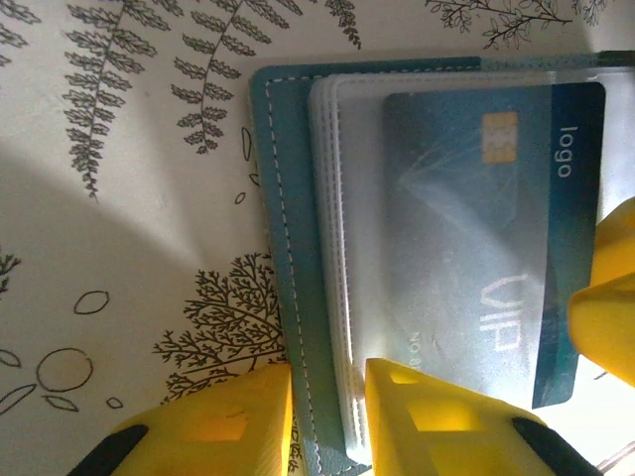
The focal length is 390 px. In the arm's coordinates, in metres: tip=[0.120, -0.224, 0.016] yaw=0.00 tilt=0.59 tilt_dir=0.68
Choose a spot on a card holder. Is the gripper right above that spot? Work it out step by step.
Card holder: pixel (273, 198)
Spot straight below the gripper: (328, 380)
Offset right in the image ≈ -0.012 m
Offset up in the image ≈ 0.044 m
Image right, in the arm's axes = (cos(yaw), sin(yaw)) = (cos(0.00), sin(0.00)) = (1.000, 0.000)
Image up, in the arm's axes = (-sin(yaw), cos(yaw)) = (0.000, 1.000)
Move = offset right × image right + offset up × image up = -0.012 × (1.000, 0.000) + 0.044 × (0.000, 1.000) = (-0.012, 0.044) m
Goal = tip + move = (0.120, -0.224) + (-0.012, 0.044) = (0.108, -0.180) m
Distance to move = √((-0.012)² + 0.044²) = 0.046 m
Lined up (within 0.02 m)? 0.046 ≥ 0.02, so no
